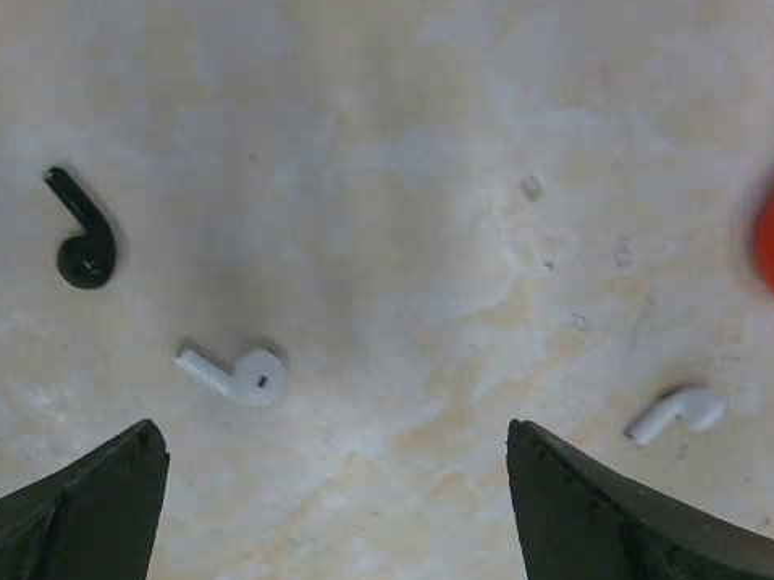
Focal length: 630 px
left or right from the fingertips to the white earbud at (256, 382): left
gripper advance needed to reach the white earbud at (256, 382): 3.8 centimeters
